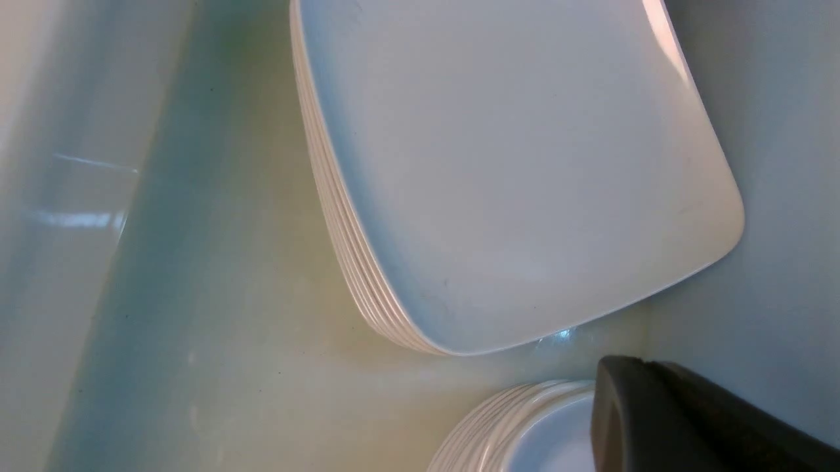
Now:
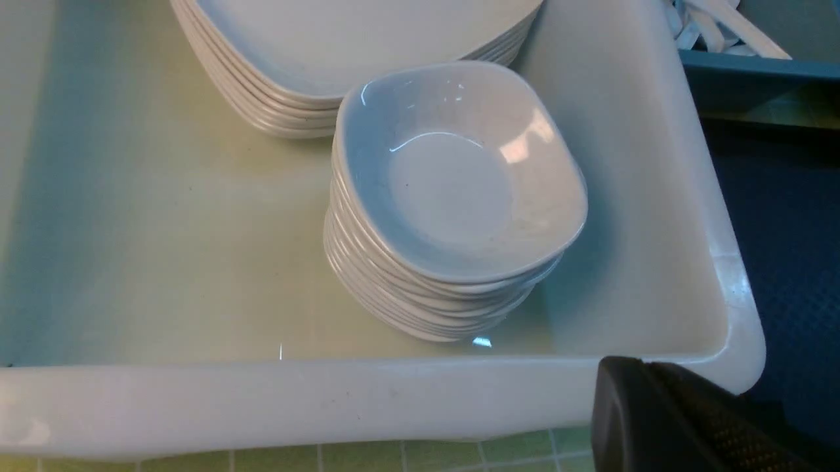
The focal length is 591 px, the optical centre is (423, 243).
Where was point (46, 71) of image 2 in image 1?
[129, 179]
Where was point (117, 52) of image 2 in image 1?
[221, 165]
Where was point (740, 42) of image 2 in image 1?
out of view
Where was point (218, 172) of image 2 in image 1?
[312, 360]
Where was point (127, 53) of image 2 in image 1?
[232, 170]
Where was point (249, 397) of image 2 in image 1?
out of view
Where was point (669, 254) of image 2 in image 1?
out of view
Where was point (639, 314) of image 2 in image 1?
out of view
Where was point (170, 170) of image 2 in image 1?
[257, 350]
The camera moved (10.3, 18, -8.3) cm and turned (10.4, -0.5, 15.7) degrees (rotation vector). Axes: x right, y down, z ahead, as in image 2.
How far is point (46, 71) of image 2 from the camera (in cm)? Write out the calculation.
Match in image 1: (129, 179)
Lens distortion: small
Without the rotation = (129, 179) rotated by (-10.4, 0.5, -15.7) degrees = (141, 367)
Disparity in y = 367 - 71 = 296 px
Pixels from centre = 367 - 243 = 124 px
Depth = (focal length × move down - pixels from centre × move ahead) / disparity = (591 × 18 - 124 × (-8.3)) / 296 = (10638 - (-1029.2)) / 296 = 11667.2 / 296 = 39.4 cm
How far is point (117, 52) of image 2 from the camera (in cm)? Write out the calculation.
Match in image 1: (221, 165)
Lens distortion: small
Without the rotation = (221, 165) rotated by (-10.4, 0.5, -15.7) degrees = (228, 328)
Disparity in y = 328 - 52 = 276 px
Pixels from centre = 328 - 243 = 85 px
Depth = (focal length × move down - pixels from centre × move ahead) / disparity = (591 × 18 - 85 × (-8.3)) / 276 = (10638 - (-705.5)) / 276 = 11343.5 / 276 = 41.1 cm
